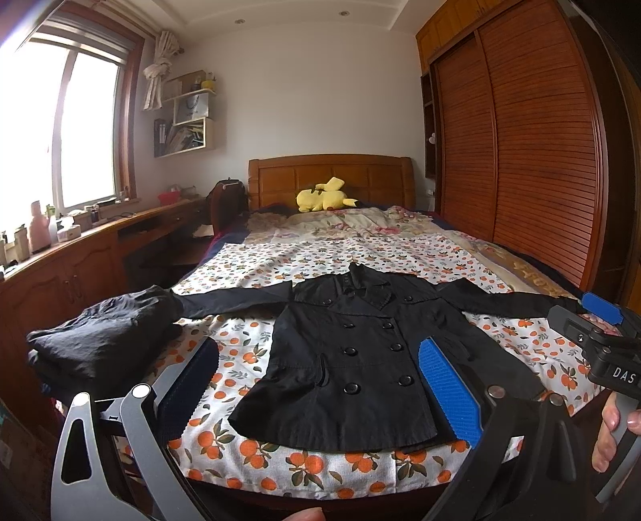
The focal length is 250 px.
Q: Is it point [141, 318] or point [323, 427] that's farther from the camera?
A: point [141, 318]
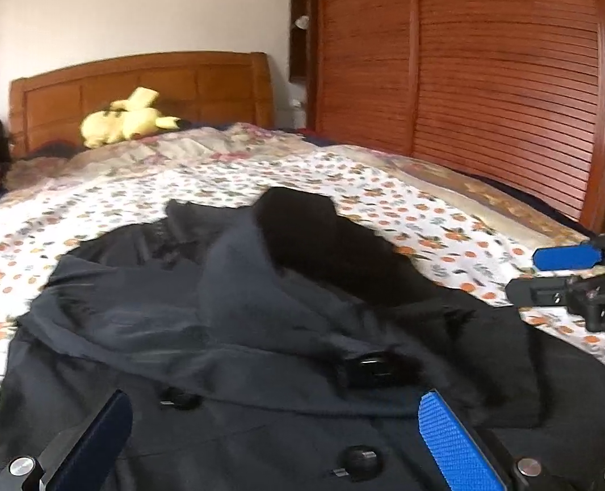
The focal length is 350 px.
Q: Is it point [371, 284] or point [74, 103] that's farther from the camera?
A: point [74, 103]
